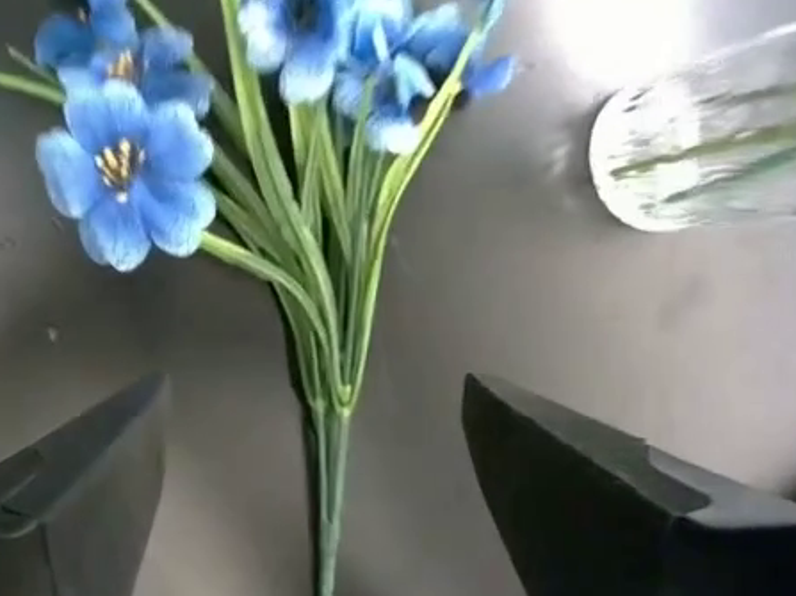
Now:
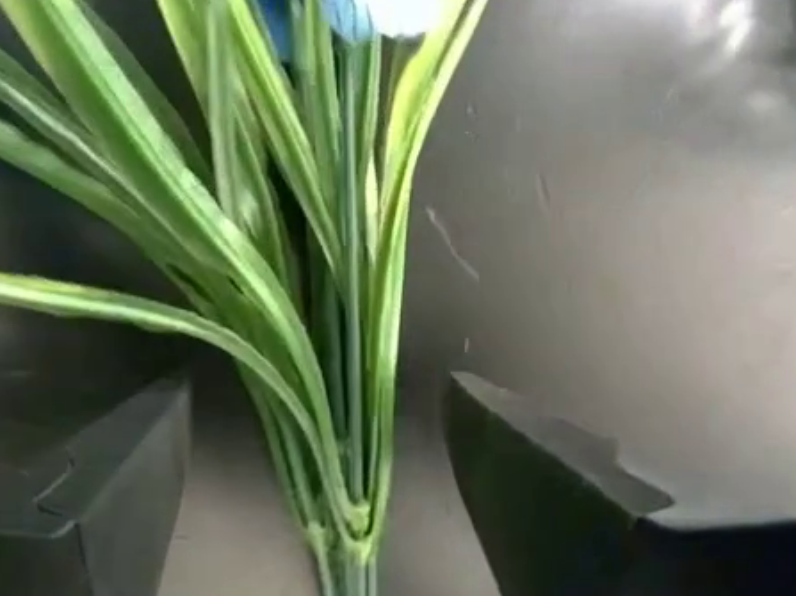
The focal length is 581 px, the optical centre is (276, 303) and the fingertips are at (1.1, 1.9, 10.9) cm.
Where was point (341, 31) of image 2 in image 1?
[367, 144]
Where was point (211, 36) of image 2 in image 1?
[311, 141]
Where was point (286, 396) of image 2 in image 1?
[315, 321]
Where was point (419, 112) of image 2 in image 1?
[396, 189]
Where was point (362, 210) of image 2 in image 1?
[365, 233]
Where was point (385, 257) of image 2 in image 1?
[373, 261]
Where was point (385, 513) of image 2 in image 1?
[358, 395]
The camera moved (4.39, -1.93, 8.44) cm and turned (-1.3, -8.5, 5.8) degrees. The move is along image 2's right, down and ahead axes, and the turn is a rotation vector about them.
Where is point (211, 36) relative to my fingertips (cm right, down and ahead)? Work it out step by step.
Same point in image 1: (311, 141)
Lens distortion: small
Without the rotation = (311, 141) rotated by (1.3, 8.5, -5.8) degrees = (381, 116)
Parallax in x = 381 − 211 = 170 px
Pixels from centre = 381 − 276 = 105 px
Depth = (focal length × move right − pixels from centre × move ahead) / parallax = (581 × 4.39 − 105 × 8.44) / 170 = (2550.59 − 886.2) / 170 = 1664.39 / 170 = 9.8 cm
Right of the camera = (x − centre x) × depth / focal length = (211 − 276) × 9.8 / 581 = -1.1 cm
Down from the camera = (y − centre y) × depth / focal length = (36 − 303) × 9.8 / 581 = -4.5 cm
From the fingertips = (right, down, depth) − fingertips = (-1.1, -4.5, 9.8) − (1.1, 1.9, 10.9) = (-2.2, -6.4, -1.1) cm
If I closed now, would that point be between the fingertips? no
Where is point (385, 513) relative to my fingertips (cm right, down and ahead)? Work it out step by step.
Same point in image 1: (358, 395)
Lens distortion: small
Without the rotation = (358, 395) rotated by (1.3, 8.5, -5.8) degrees = (457, 371)
Parallax in y = 371 − 513 = -142 px
Pixels from centre = 371 − 303 = 68 px
Depth = (focal length × move down − pixels from centre × move ahead) / parallax = (581 × (-1.93) − 68 × 8.44) / (-142) = (-1121.33 − 573.92) / (-142) = -1695.25 / (-142) = 11.9 cm
Right of the camera = (x − centre x) × depth / focal length = (385 − 276) × 11.9 / 581 = 2.2 cm
Down from the camera = (y − centre y) × depth / focal length = (513 − 303) × 11.9 / 581 = 4.3 cm
From the fingertips = (right, down, depth) − fingertips = (2.2, 4.3, 11.9) − (1.1, 1.9, 10.9) = (1.1, 2.4, 1.0) cm
If I closed now, would that point be between the fingertips? no
